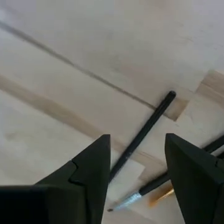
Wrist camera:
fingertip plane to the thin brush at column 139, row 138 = 4.2cm
